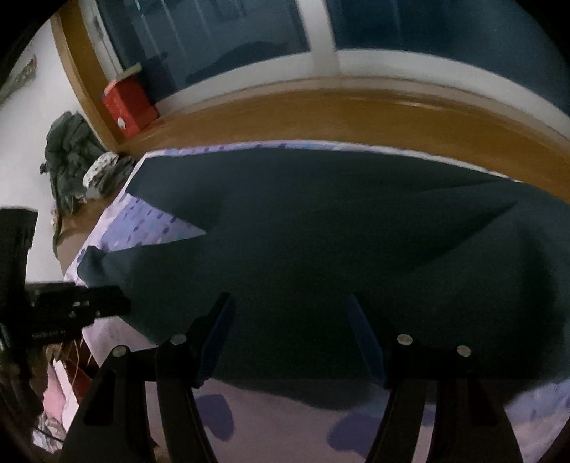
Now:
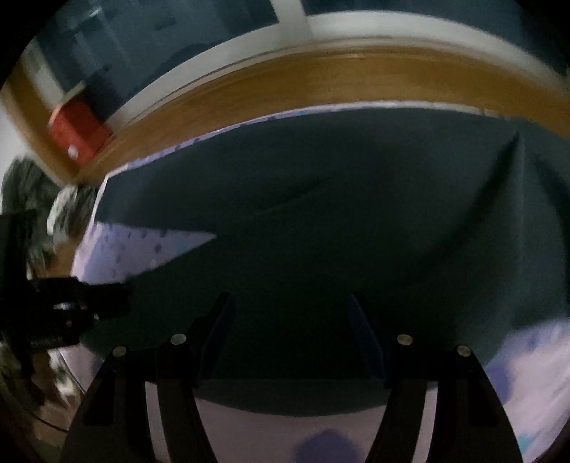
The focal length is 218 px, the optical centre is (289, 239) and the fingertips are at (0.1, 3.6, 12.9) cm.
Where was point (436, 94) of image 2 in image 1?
[443, 148]
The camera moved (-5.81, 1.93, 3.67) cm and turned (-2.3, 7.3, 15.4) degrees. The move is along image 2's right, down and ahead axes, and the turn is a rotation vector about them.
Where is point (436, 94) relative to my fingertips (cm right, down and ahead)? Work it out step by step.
Match in image 1: (443, 148)
Lens distortion: too large to triangulate
Depth ≈ 16.6 cm
Right of the camera ≈ 17.1 cm
Down from the camera ≈ -16.8 cm
Offset = (right, down, depth) - fingertips = (17.1, -16.8, 16.6) - (0.1, 3.6, 12.9) = (17.0, -20.4, 3.7) cm
Between the fingers? no
